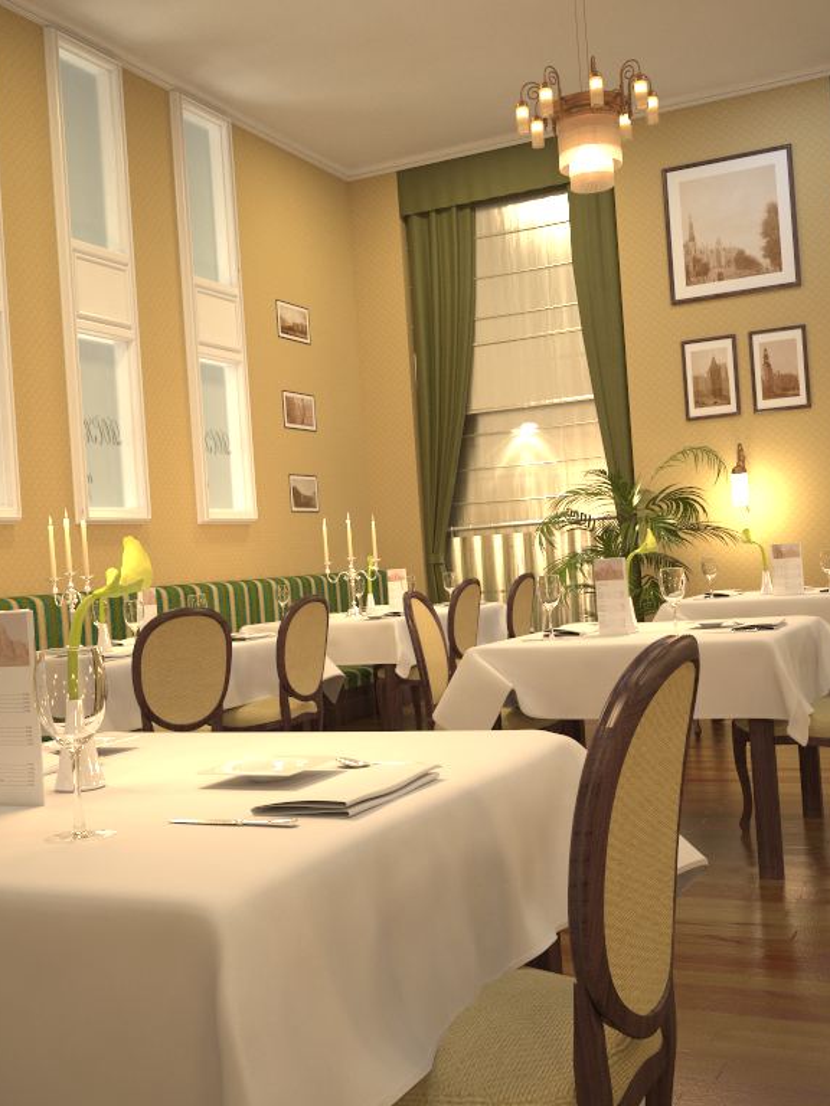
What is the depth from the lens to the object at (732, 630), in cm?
428.8
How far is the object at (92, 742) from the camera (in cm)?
230.3
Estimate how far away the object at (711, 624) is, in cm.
460.6
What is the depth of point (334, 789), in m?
1.692
